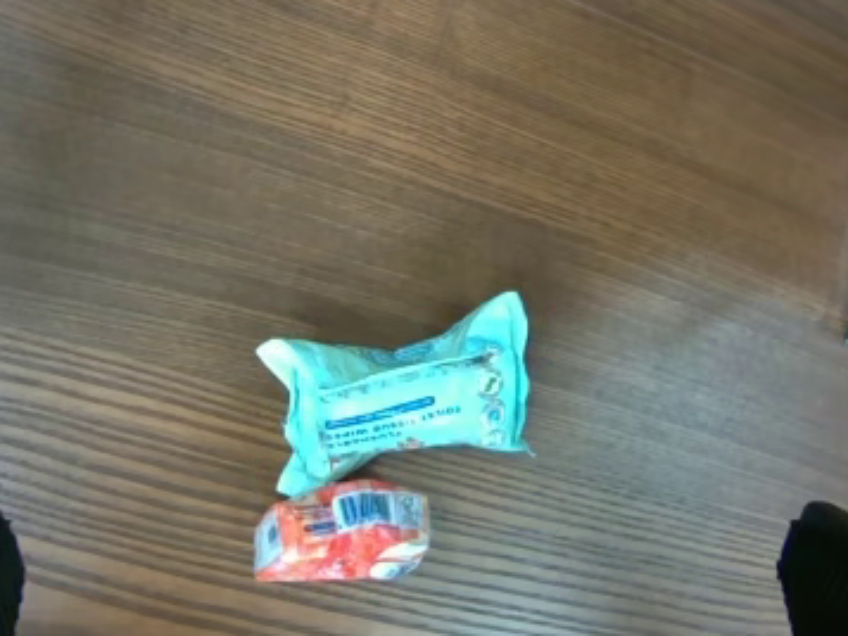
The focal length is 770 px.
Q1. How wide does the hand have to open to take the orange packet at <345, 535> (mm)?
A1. 41 millimetres

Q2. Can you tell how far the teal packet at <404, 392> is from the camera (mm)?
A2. Roughly 332 millimetres.

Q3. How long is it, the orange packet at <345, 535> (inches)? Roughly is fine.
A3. It's 3 inches long.

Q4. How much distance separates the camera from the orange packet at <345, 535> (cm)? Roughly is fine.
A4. It's 33 centimetres away.

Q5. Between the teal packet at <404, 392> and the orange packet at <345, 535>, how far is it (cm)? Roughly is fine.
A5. ~7 centimetres

